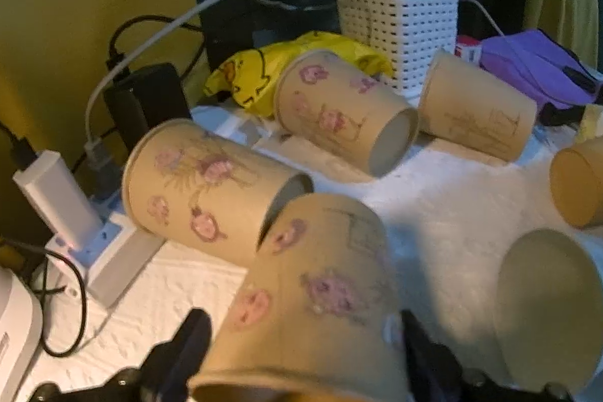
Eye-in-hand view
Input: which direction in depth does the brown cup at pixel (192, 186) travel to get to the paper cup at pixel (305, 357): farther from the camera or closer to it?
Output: Closer
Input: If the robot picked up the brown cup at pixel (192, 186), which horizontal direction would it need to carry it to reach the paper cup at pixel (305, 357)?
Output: Right
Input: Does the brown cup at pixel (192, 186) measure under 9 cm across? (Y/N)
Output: Y
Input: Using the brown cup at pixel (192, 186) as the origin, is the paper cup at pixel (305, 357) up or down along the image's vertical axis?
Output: Down
